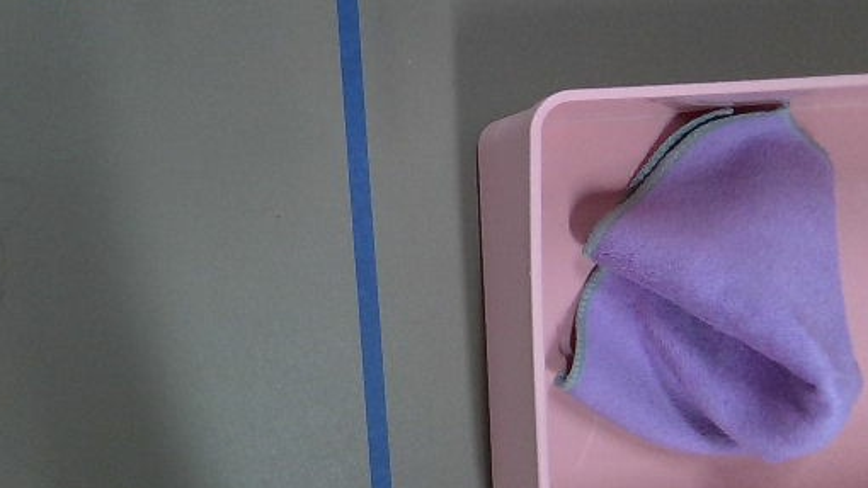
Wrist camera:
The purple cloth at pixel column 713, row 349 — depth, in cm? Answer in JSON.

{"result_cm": 36.6}

